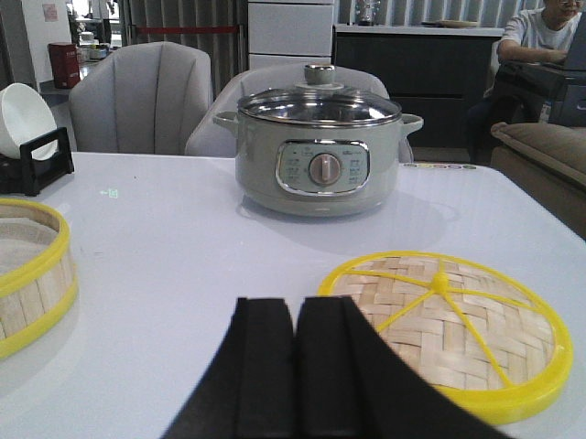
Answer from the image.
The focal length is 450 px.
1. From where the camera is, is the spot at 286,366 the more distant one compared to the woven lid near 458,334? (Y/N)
N
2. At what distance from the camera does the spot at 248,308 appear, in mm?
112 millimetres
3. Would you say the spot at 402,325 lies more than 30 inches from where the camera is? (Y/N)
N
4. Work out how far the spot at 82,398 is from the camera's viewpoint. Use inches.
13.2 inches
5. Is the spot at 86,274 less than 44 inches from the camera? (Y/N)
Y
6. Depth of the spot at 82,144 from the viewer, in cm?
148.5 centimetres
